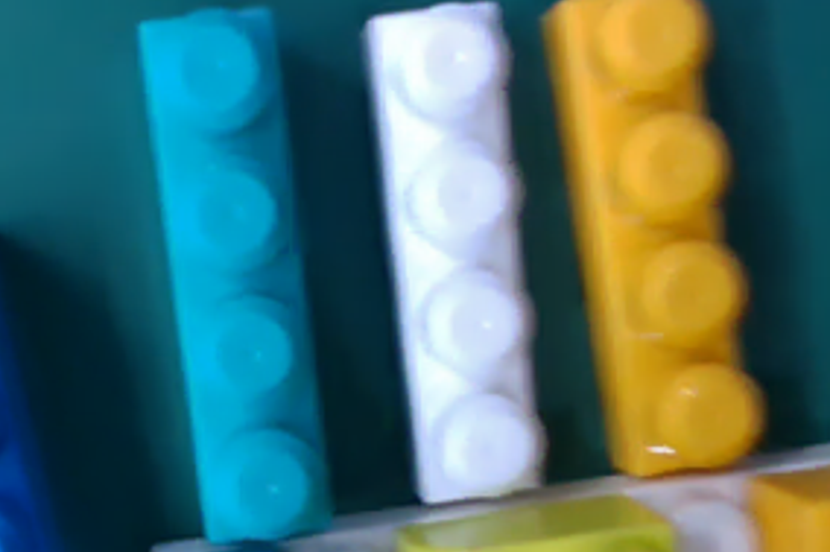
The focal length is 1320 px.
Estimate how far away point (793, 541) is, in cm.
33.0
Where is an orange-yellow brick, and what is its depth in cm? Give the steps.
Location: (629, 33)
Edges: (579, 238), (718, 219)
Size in pixels = √((718 - 579)² + (238 - 219)²) = 140 px
Actual size ≈ 3.6 cm
Depth = focal length · actual size / size in pixels = 1320 · 3.6 / 140 = 33.9 cm
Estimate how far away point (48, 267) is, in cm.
35.3
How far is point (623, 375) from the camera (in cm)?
35.2
